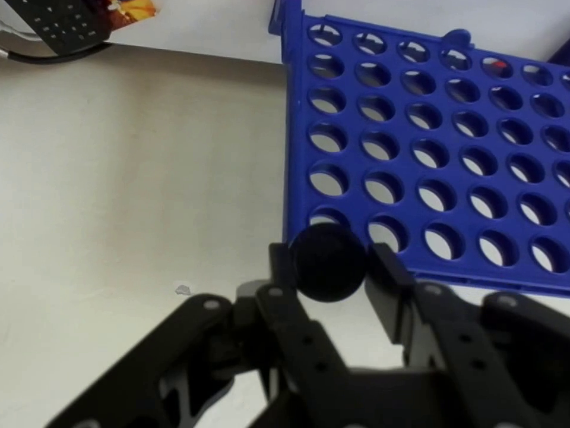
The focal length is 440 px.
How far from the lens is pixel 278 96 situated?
45.8cm

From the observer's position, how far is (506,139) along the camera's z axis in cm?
29.1

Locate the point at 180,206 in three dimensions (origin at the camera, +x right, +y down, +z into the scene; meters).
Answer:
(-0.096, -0.007, 0.392)

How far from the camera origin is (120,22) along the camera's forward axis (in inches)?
14.05

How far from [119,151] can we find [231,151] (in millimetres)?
107

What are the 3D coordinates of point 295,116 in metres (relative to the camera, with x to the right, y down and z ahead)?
(0.006, -0.055, 0.249)

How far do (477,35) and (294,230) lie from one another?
30.1 cm

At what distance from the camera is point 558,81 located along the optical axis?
33.5 centimetres

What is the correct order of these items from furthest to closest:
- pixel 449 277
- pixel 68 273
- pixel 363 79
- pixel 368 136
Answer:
pixel 68 273
pixel 363 79
pixel 368 136
pixel 449 277

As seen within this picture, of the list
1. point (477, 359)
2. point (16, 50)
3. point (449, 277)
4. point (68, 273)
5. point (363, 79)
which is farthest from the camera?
point (16, 50)

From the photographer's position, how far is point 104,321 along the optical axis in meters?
0.339

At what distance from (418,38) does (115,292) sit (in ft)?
0.983

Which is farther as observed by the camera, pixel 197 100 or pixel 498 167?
pixel 197 100

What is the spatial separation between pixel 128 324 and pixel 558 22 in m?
0.439

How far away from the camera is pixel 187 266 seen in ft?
1.217

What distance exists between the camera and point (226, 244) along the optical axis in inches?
15.18

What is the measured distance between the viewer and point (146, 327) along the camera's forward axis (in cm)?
34.4

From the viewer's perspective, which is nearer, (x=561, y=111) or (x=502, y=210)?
(x=502, y=210)

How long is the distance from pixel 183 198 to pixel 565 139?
11.71 inches

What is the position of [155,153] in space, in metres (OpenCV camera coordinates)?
(-0.124, -0.058, 0.409)

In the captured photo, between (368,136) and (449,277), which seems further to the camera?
(368,136)

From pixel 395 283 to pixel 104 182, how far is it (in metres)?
0.322

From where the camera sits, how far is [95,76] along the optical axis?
431mm
